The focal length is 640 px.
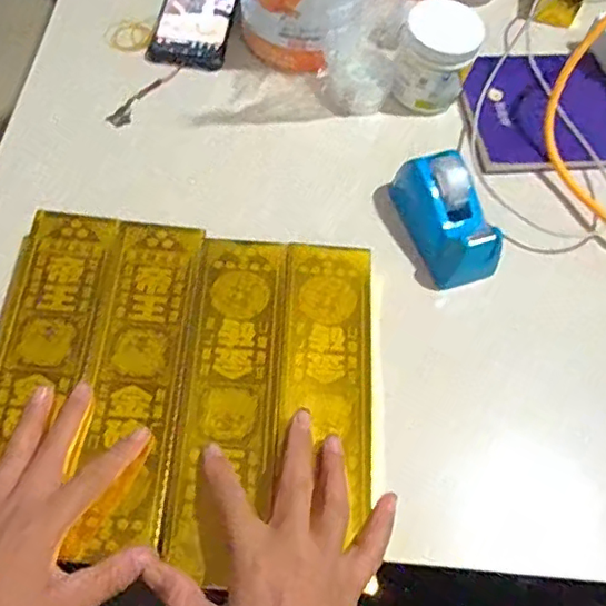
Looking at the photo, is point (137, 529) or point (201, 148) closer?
point (137, 529)

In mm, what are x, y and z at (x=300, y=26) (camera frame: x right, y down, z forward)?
(-2, -261, 591)

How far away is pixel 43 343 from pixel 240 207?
0.221 metres

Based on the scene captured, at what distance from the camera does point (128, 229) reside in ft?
1.660

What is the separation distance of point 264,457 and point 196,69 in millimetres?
402

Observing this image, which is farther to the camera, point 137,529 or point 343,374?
point 343,374

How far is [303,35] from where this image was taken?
1.976ft

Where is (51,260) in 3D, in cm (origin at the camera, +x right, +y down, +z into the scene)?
(-19.4, -3.3, 48.9)

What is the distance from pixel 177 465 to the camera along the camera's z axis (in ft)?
1.414

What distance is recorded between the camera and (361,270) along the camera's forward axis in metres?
0.505

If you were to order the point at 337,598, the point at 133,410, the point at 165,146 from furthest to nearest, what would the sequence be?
1. the point at 165,146
2. the point at 133,410
3. the point at 337,598

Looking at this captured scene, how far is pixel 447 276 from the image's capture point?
1.746 ft

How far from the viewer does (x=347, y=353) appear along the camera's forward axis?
47.6 cm

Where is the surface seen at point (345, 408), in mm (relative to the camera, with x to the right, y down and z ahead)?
(30, 75, 457)

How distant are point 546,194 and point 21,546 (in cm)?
52.5

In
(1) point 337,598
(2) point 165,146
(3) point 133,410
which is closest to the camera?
(1) point 337,598

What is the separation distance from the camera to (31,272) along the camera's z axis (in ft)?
1.591

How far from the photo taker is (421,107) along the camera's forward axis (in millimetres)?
628

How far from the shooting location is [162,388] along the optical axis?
455 mm

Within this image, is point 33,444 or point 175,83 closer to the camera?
point 33,444

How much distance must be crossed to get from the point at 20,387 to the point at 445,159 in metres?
0.377

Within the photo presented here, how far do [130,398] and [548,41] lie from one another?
0.567 m

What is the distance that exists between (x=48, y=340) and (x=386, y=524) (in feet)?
0.882
